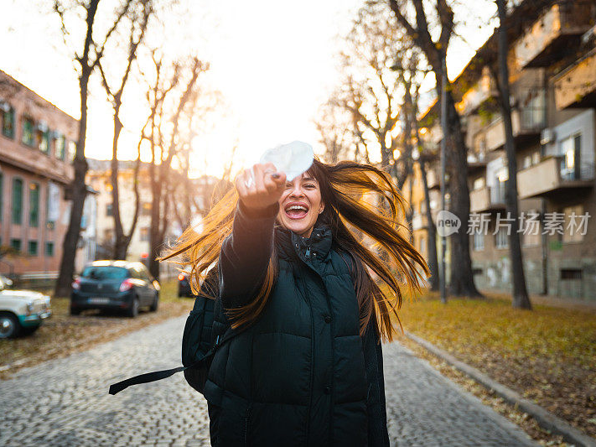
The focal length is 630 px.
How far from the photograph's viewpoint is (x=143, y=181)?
43.7m

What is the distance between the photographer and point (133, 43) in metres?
23.0

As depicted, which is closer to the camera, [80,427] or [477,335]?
[80,427]

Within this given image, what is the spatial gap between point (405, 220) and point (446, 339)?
30.8 ft

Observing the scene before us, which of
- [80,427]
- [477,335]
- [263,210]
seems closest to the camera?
[263,210]

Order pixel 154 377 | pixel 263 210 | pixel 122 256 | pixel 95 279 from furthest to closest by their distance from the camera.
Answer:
pixel 122 256 > pixel 95 279 > pixel 154 377 > pixel 263 210

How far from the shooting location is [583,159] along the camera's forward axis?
78.9ft

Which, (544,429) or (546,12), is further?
(546,12)

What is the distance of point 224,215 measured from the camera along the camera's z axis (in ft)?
8.21

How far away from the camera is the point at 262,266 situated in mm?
1908

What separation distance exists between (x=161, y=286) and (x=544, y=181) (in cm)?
2621

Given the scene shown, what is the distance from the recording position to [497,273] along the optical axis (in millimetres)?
34296

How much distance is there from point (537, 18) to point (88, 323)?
12.5 m

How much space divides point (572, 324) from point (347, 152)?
2417 cm

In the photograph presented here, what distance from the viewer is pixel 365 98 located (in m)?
29.0

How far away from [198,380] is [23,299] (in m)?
10.6

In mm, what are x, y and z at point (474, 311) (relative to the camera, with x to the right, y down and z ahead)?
(5074, 2526, 18064)

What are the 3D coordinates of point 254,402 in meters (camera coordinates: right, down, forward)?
(-0.14, 0.59, 2.06)

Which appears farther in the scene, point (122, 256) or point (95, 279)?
point (122, 256)

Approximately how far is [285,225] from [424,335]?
11.6 meters

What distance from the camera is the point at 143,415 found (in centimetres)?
616

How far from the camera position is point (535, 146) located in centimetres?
2964

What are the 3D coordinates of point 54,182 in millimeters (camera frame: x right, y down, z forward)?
(-16040, -2710, 41028)
